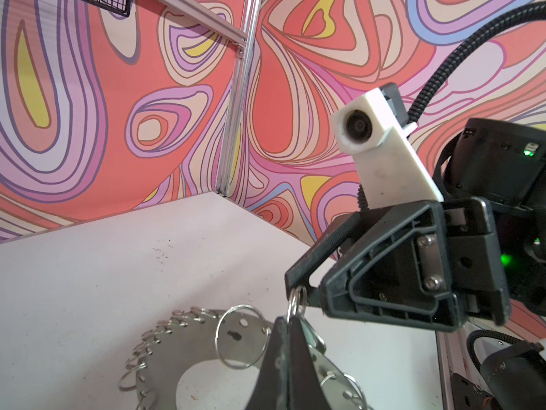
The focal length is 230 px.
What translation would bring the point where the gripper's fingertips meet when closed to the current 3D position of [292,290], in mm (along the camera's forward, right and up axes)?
(31, 6, 5)

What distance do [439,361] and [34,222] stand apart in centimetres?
81.3

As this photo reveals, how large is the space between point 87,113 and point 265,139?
1.430 feet

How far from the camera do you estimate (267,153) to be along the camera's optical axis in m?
0.74

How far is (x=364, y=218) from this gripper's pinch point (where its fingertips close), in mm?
101

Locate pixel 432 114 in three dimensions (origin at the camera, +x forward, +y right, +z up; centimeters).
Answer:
(48.8, 35.6, 18.9)

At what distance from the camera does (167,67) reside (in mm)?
567

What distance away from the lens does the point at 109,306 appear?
0.36 metres

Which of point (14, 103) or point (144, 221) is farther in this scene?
point (144, 221)

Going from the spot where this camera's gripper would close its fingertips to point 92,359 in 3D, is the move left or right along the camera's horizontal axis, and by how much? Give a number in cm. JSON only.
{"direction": "left", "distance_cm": 22.6}

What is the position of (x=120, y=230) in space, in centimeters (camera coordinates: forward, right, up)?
(51.9, -32.9, -5.1)

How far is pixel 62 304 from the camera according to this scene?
0.35 meters

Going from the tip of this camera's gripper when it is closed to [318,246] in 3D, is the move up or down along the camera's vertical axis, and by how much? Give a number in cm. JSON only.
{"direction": "up", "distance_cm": 2.5}

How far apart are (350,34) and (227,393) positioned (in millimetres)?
704

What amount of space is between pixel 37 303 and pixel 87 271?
7.0 cm

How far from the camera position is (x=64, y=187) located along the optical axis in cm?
49.7

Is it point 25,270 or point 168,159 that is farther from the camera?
point 168,159

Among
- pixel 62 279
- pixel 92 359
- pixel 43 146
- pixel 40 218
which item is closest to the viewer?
pixel 92 359

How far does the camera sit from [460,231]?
133 mm

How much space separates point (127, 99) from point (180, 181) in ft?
0.83

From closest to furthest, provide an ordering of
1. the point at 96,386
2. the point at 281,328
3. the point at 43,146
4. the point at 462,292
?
the point at 281,328, the point at 462,292, the point at 96,386, the point at 43,146

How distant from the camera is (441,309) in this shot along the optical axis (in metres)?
0.13

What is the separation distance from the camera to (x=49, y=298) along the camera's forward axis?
35.3 cm

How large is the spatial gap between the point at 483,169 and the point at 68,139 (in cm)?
64.9

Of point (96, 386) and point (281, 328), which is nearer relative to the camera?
point (281, 328)

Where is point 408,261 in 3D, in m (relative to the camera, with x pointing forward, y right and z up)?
(0.128, 0.079, -0.030)

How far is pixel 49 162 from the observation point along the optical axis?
46.5 centimetres
